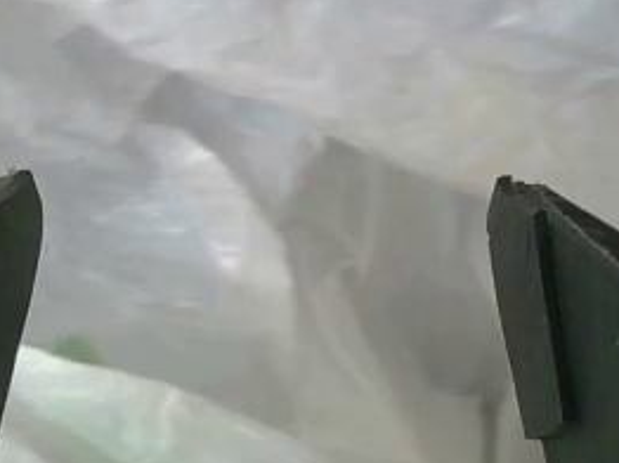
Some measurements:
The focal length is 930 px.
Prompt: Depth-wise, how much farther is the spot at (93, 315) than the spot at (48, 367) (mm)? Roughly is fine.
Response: 43 mm

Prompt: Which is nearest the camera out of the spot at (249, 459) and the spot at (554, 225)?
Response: The spot at (554, 225)

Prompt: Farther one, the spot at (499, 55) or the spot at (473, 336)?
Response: The spot at (473, 336)

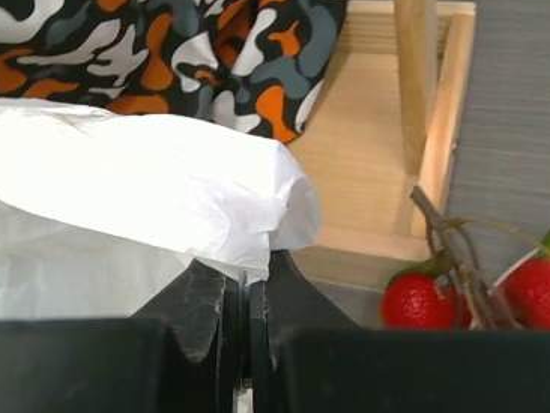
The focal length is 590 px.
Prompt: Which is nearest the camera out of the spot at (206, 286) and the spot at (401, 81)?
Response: The spot at (206, 286)

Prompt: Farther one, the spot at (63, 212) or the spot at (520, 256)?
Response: The spot at (520, 256)

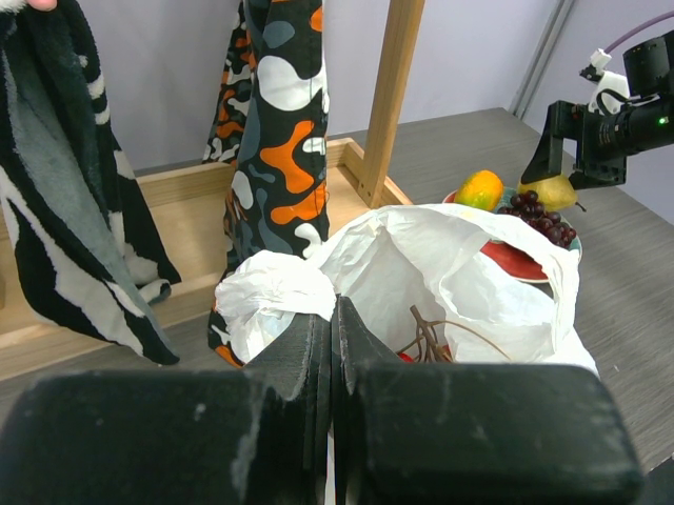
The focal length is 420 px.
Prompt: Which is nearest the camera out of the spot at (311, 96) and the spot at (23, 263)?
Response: The spot at (311, 96)

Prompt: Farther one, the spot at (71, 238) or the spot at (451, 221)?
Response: The spot at (451, 221)

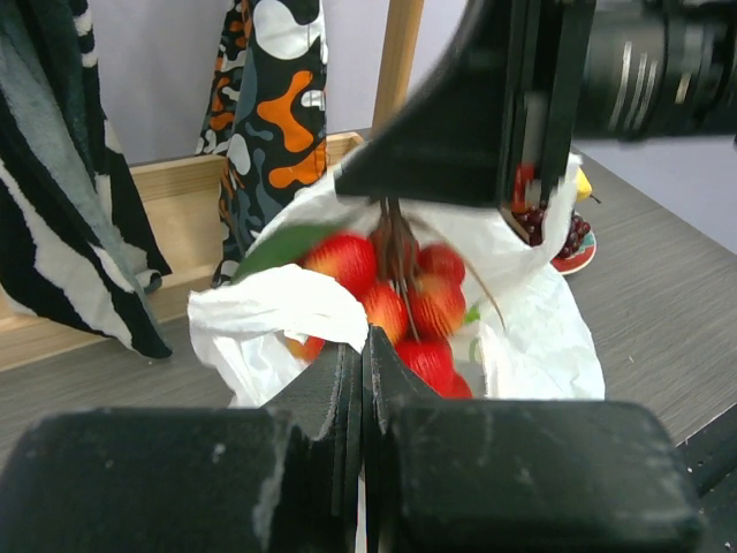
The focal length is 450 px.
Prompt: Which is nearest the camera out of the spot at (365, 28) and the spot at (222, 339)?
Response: The spot at (222, 339)

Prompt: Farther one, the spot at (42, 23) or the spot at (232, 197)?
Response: The spot at (232, 197)

